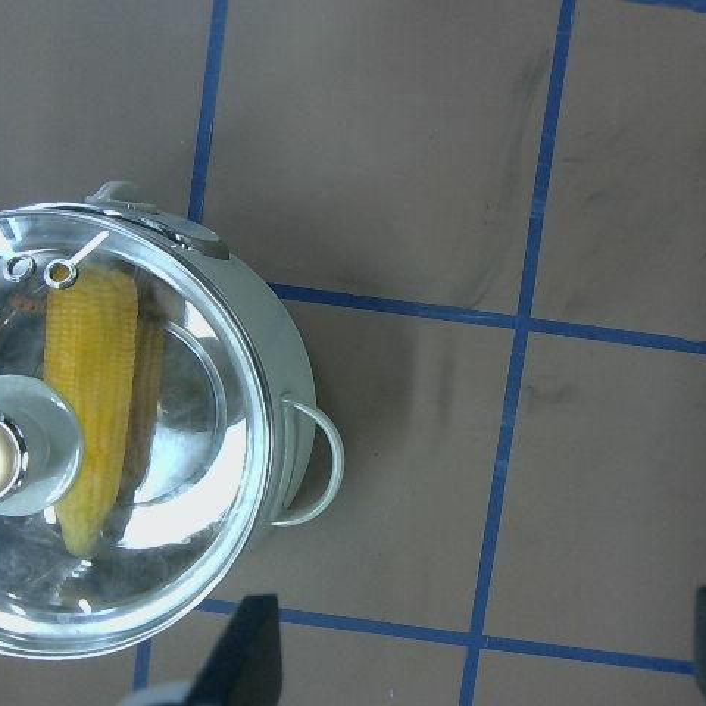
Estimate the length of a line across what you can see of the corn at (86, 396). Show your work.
True size ≈ 17.7 cm
Endpoints: (78, 554), (94, 267)
Size in the image = √((94 - 78)² + (554 - 267)²) = 287 px
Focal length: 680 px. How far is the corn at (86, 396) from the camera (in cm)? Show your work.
Distance from the camera = focal length × true size / size in the image = 680 × 17.7 / 287 = 41.9 cm
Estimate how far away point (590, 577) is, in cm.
49.8
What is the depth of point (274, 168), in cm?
48.1
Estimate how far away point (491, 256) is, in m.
0.483
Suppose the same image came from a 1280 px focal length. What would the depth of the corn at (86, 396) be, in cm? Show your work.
Distance from the camera = focal length × true size / size in the image = 1280 × 17.7 / 287 = 78.9 cm
